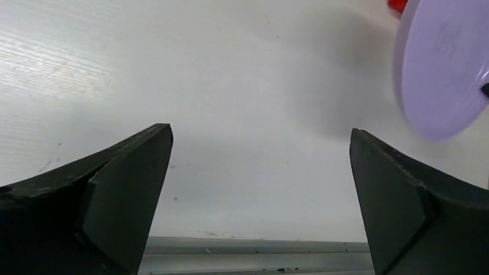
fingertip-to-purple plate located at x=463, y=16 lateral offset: right by 0.199 meters
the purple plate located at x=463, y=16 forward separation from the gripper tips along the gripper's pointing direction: 0.197 meters
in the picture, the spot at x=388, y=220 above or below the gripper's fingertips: below
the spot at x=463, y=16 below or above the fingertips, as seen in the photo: above
